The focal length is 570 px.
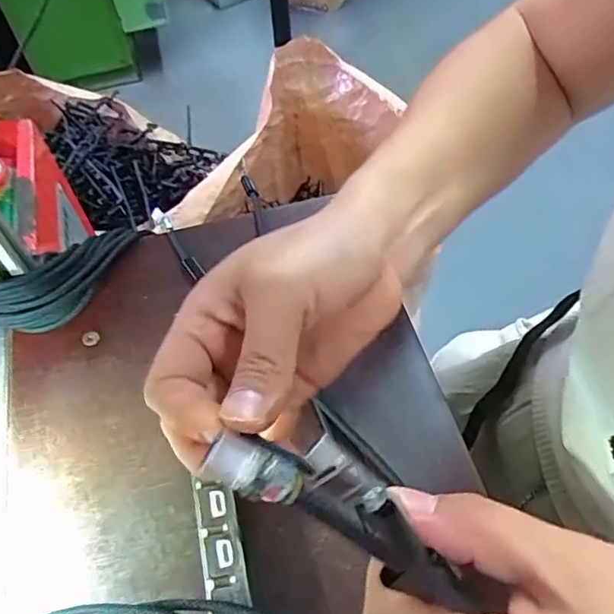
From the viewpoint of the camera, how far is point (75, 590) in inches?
10.08

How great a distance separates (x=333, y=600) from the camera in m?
0.249

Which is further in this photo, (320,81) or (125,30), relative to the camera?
(125,30)

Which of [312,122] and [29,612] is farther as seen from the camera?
[312,122]

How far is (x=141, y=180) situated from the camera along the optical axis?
699 mm

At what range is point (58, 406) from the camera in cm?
30.7

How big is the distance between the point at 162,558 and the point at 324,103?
2.187 feet

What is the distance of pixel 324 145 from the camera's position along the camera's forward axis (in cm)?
84.8

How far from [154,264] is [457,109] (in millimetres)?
196

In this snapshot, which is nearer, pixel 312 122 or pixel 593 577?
pixel 593 577

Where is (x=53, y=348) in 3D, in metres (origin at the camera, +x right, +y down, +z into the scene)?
(-0.148, 0.024, 0.328)

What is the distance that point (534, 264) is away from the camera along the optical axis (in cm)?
51.2

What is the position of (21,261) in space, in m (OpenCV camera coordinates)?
(-0.150, -0.024, 0.296)

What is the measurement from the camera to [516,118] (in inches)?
12.36

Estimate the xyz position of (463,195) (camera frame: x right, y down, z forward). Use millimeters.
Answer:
(79, -56, 295)

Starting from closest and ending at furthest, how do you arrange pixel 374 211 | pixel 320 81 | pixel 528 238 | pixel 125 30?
pixel 374 211, pixel 528 238, pixel 320 81, pixel 125 30

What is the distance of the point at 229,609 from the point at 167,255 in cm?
20.9

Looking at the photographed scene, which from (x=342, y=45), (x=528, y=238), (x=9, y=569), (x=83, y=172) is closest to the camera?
(x=9, y=569)

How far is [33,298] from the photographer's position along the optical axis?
31.0cm

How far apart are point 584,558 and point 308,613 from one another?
5.20 inches

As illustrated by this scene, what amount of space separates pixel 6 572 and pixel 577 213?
480mm

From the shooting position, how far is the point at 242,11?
2088mm

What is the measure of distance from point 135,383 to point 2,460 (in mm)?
78
